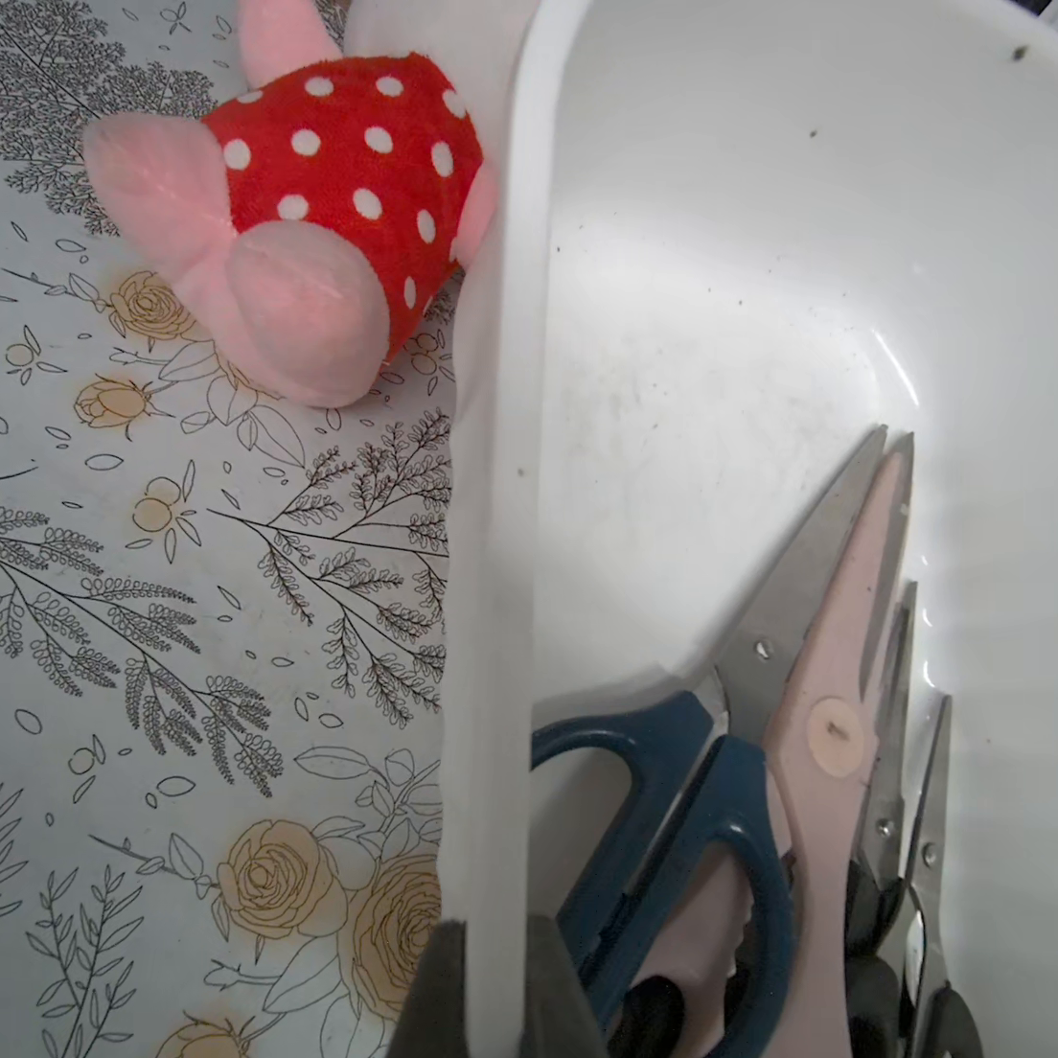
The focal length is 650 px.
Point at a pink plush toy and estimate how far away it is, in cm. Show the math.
Pixel: (309, 205)
Opposite edges: (180, 299), (445, 73)
Size in pixels = sqrt((445 - 180)^2 + (299 - 73)^2) = 348 px
Real size: about 9.9 cm
Depth = focal length * real size / size in pixels = 650 * 9.9 / 348 = 18.5 cm
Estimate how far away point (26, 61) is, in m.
0.23
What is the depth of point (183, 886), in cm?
15.9
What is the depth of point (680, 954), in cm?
11.7
